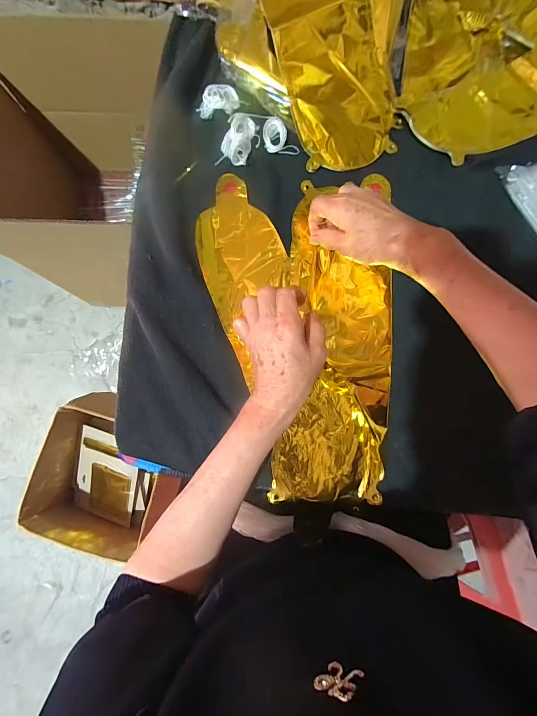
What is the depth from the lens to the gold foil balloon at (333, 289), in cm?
37.5
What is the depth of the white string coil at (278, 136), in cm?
40.7
